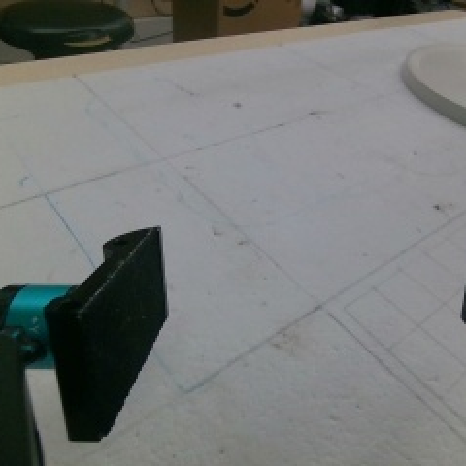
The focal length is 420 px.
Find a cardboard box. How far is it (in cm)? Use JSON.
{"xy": [257, 20], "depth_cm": 173.8}
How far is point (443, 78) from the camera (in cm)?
36.4
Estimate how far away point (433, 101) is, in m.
0.339
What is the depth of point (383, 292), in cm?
18.3
